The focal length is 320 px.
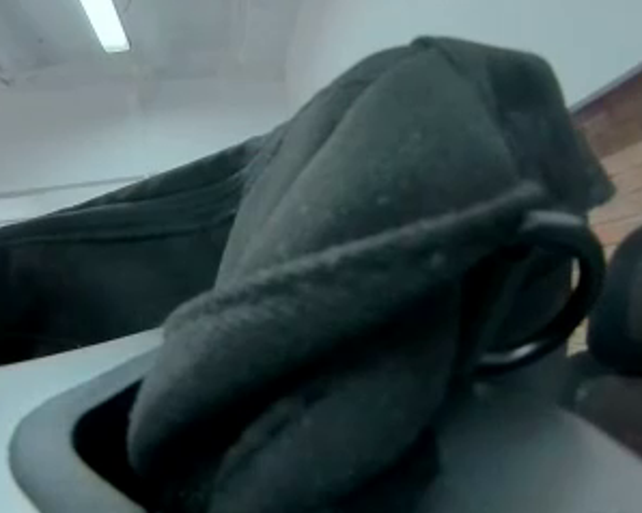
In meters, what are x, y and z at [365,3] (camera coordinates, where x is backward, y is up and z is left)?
(-1.309, 1.193, -0.282)

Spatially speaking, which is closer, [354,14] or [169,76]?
[354,14]

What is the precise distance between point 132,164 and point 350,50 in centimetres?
195.2

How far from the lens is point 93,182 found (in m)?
2.22

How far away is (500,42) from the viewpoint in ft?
2.62

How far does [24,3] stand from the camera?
4.034 ft

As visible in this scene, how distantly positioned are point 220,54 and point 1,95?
7.457 feet

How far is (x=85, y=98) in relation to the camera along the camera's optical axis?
2.16m

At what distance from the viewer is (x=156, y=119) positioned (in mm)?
2376

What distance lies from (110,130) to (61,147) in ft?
1.60

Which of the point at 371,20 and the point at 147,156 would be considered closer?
the point at 371,20

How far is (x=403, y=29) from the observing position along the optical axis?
1.16 m

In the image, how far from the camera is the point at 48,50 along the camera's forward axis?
1781 millimetres

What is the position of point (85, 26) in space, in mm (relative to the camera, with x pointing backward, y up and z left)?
(-1686, 1771, 1804)

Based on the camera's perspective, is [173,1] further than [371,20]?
Yes

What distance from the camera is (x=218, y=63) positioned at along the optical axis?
245.5cm

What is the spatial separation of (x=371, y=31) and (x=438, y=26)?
48.9 cm
